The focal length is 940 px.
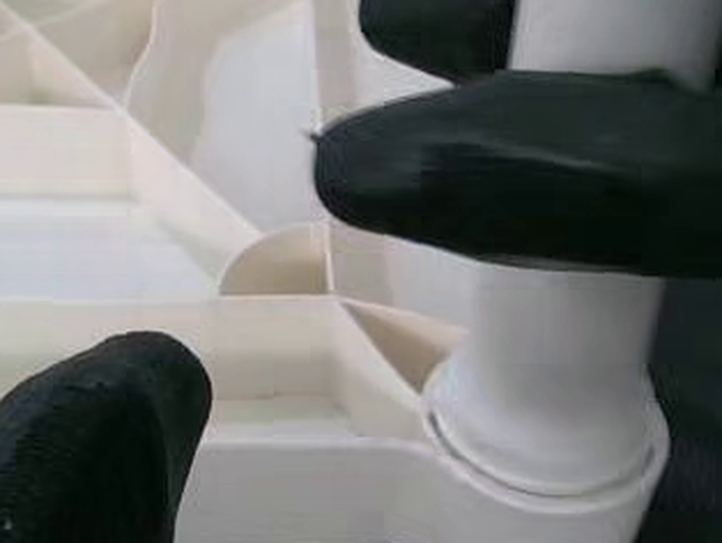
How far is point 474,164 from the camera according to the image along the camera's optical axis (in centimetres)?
11.6

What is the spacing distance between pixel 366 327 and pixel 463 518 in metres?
0.045

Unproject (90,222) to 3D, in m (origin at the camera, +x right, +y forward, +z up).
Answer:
(-0.083, 0.297, 0.015)

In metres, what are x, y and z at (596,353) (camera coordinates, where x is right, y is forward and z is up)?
(0.045, 0.173, -0.016)

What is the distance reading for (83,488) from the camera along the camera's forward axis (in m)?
0.073

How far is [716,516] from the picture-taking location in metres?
0.209

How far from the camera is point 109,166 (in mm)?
312

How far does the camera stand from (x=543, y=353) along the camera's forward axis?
174mm

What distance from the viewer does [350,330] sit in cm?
20.0

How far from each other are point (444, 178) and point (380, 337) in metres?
0.092

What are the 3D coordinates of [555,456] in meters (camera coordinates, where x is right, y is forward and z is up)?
(0.039, 0.183, -0.037)

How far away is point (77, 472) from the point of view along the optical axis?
74mm

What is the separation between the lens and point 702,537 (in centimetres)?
20.4

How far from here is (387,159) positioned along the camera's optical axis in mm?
118
